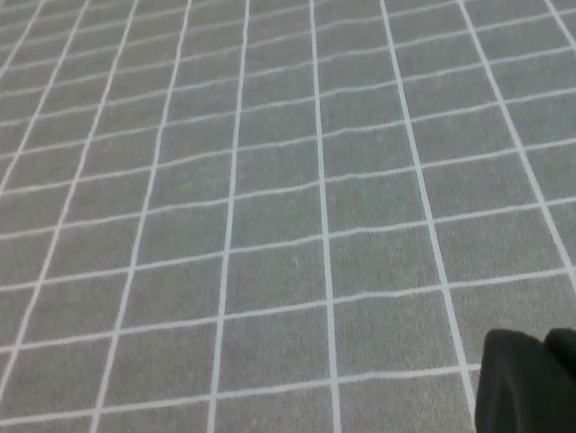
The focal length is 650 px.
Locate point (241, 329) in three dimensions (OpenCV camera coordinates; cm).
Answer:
(-2.0, 4.9, 28.0)

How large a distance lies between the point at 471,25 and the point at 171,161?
0.201 m

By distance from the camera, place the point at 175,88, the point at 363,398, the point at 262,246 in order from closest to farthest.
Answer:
the point at 363,398, the point at 262,246, the point at 175,88

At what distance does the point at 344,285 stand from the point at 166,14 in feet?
1.082

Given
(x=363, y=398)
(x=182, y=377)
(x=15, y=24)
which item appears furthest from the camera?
(x=15, y=24)

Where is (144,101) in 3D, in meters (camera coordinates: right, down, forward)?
(-0.096, -0.077, 0.439)

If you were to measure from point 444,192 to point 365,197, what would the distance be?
0.123ft

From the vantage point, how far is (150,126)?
1.361 feet

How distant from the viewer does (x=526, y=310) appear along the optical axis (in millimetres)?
254

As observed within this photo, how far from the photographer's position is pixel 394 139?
1.139 feet

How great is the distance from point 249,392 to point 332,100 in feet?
0.638

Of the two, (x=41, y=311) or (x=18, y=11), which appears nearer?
(x=41, y=311)

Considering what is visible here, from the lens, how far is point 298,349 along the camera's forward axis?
10.46 inches

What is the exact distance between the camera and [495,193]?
302 millimetres

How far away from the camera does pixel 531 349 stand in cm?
10.0

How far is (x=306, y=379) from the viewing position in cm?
25.5

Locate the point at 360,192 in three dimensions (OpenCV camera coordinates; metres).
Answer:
(0.036, -0.012, 0.324)

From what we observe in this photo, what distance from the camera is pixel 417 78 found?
382 millimetres

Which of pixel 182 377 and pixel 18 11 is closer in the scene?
pixel 182 377

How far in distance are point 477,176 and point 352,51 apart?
14.6cm

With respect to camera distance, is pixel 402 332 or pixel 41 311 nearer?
pixel 402 332

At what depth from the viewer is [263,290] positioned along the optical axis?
11.55 inches

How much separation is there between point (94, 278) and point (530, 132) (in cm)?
22.7
